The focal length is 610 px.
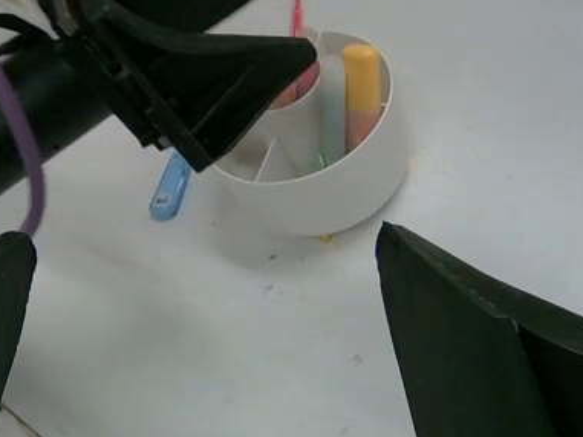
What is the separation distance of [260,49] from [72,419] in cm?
33.6

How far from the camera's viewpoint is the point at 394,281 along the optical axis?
13.9cm

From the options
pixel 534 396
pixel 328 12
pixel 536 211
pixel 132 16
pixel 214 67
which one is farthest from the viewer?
pixel 328 12

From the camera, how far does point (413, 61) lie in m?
0.549

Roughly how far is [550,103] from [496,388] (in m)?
0.440

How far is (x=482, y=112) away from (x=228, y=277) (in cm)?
24.2

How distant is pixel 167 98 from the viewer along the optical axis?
10.39 inches

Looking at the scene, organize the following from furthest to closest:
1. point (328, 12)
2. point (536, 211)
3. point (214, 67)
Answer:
point (328, 12) → point (536, 211) → point (214, 67)

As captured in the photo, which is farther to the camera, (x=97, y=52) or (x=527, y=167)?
(x=527, y=167)

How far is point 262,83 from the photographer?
0.291m

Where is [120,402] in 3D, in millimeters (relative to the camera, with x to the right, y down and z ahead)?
(-130, 139, 458)

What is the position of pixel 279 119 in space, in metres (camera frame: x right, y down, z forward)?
(-0.009, -0.067, 0.410)

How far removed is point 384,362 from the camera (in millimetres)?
413

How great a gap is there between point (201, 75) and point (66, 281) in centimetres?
34.4

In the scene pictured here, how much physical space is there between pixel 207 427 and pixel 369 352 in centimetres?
12.3

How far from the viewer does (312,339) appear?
1.433ft

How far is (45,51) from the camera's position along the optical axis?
10.75 inches

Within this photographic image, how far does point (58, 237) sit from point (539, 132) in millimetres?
435

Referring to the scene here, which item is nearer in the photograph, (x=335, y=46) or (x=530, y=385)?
(x=530, y=385)

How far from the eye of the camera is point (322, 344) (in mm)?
433

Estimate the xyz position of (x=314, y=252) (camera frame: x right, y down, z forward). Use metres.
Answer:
(0.017, 0.026, 0.474)

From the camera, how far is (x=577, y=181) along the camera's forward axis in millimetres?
437

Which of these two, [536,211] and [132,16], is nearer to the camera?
[132,16]
